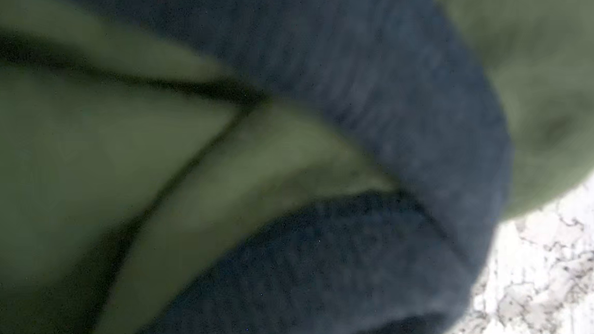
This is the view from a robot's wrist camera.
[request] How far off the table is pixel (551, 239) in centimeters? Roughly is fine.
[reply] Its height is 0 cm.
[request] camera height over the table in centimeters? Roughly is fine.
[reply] The camera is at 10 cm.
